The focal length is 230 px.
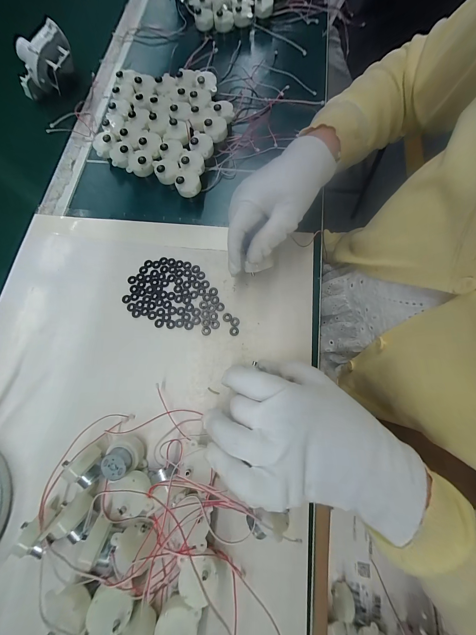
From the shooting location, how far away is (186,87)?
32.7 cm

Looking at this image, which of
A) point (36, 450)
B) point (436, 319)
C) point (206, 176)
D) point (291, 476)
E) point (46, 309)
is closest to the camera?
point (291, 476)

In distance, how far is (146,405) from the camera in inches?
9.48

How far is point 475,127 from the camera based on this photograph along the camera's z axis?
160 mm

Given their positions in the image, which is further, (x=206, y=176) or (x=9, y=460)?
(x=206, y=176)

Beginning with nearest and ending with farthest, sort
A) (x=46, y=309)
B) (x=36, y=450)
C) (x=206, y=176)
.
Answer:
(x=36, y=450) < (x=46, y=309) < (x=206, y=176)

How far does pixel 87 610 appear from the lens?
0.17m

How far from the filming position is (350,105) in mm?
243

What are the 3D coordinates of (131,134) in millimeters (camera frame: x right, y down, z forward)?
(-146, -251, 309)

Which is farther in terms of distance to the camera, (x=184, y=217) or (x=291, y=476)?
(x=184, y=217)

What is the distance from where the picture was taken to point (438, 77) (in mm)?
218

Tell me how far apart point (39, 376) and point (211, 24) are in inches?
23.49

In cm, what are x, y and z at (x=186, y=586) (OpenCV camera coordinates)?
(-4.2, 21.7, 18.3)

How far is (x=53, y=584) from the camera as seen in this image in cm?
18.6

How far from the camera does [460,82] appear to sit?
0.20 meters

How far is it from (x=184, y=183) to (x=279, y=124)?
18.3 cm

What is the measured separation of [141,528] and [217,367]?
15.4 cm

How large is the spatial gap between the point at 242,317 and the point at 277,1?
22.49 inches

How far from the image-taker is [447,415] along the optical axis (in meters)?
0.18

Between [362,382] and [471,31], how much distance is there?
0.33 meters

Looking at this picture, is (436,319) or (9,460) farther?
(9,460)

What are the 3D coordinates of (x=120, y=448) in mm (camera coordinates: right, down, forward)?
(-110, 122, 211)

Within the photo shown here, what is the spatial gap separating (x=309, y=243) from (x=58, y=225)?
0.33 m
